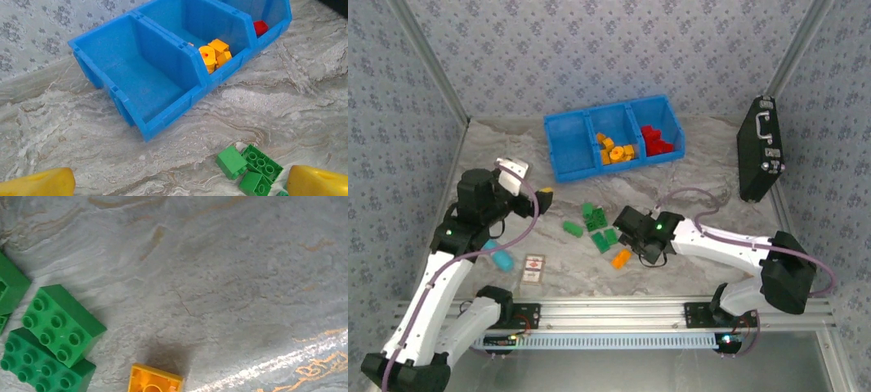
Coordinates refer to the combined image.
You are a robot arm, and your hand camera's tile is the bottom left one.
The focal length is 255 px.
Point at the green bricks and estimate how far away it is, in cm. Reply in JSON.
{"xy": [56, 331], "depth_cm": 16.9}
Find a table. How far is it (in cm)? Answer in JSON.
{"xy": [252, 265], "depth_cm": 14.0}
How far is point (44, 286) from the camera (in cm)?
18.3
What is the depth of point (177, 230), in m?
0.147
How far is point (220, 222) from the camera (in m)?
0.139
